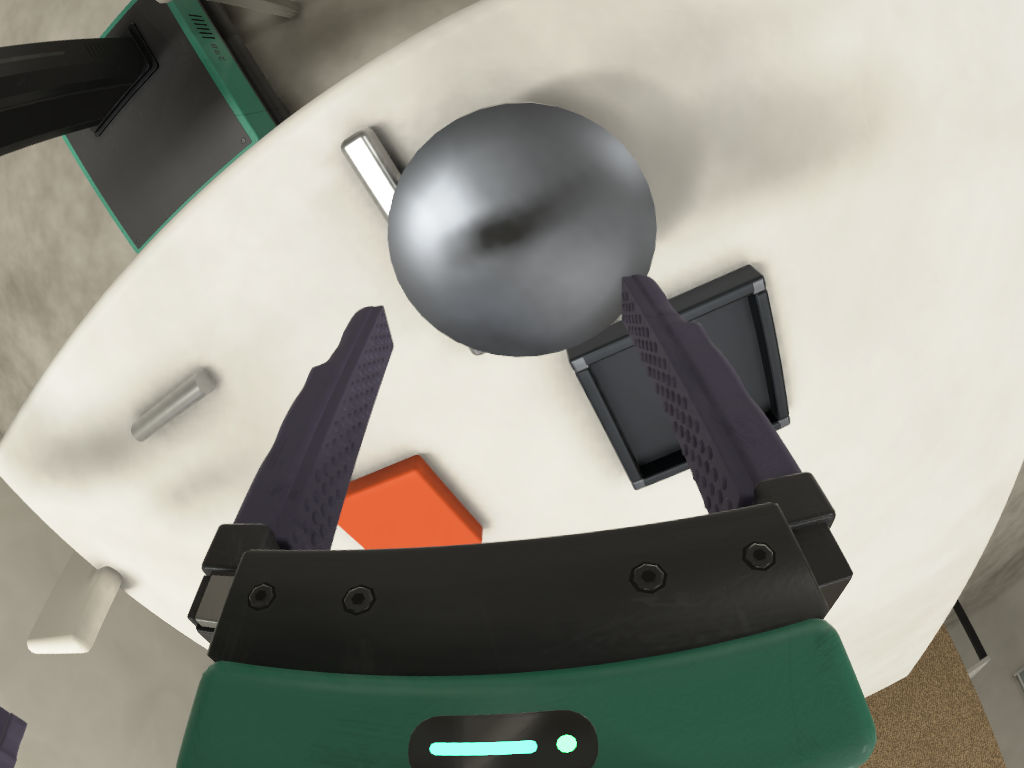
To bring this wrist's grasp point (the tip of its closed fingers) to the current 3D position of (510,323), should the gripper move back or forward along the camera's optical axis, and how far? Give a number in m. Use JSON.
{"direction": "forward", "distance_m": 0.077}

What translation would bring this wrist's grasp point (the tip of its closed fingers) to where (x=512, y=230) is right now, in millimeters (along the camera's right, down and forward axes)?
(3, -45, 50)

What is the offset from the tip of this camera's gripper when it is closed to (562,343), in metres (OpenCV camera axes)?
(0.029, 0.004, 0.089)

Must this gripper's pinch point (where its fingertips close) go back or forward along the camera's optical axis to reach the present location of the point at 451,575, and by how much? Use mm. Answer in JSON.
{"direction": "back", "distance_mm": 107}

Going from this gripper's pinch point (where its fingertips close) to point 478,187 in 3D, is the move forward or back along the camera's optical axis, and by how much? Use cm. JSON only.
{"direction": "forward", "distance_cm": 3.8}

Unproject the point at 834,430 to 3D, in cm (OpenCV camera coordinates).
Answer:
(34.1, 4.9, 44.1)

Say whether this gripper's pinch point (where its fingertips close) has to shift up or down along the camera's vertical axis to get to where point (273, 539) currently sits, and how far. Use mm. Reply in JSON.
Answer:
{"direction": "down", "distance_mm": 54}

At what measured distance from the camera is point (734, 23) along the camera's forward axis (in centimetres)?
23.9

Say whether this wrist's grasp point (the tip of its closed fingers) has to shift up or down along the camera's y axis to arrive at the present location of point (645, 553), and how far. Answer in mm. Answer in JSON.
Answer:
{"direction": "down", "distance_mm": 47}

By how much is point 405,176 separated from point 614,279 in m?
0.110

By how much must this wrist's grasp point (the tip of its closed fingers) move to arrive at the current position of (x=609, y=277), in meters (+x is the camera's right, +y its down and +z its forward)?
(0.050, -0.027, 0.064)

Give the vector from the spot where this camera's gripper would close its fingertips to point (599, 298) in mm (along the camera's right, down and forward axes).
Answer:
(46, -17, 70)

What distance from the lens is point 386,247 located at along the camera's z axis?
32.8 centimetres

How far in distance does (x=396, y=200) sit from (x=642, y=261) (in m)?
0.121

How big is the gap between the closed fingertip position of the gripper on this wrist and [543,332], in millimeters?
83

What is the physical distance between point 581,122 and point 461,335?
0.397 feet

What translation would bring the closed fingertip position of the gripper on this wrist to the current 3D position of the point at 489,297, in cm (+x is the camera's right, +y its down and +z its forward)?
(-0.8, -1.7, 6.9)

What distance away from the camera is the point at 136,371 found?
376 mm

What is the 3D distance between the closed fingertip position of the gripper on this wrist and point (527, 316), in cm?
7.6

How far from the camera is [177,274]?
0.327 meters
